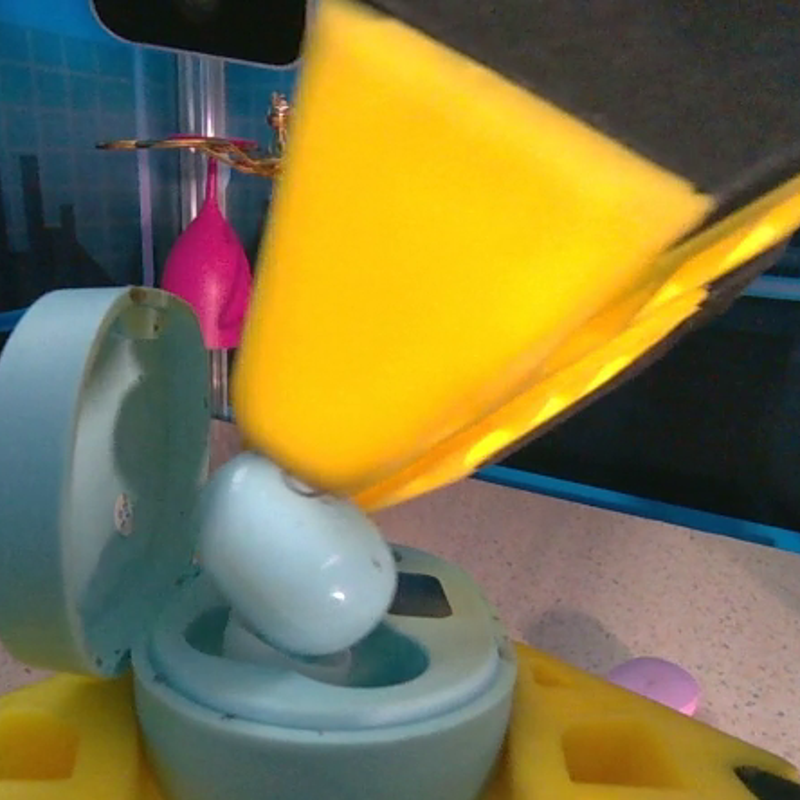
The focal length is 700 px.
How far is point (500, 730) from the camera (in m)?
0.068
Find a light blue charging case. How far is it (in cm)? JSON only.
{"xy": [323, 730], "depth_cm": 6.1}
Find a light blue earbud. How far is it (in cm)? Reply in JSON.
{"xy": [289, 555], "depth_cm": 6.0}
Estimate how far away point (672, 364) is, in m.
0.646
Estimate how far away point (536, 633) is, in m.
0.470
